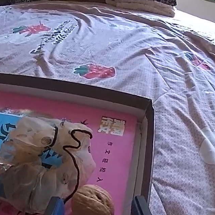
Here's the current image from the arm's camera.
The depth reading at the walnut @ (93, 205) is 140 millimeters.
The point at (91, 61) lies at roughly 409 millimeters from the camera.
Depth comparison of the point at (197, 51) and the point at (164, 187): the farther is the point at (197, 51).
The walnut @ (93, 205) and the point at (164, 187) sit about 87 millimeters from each other.
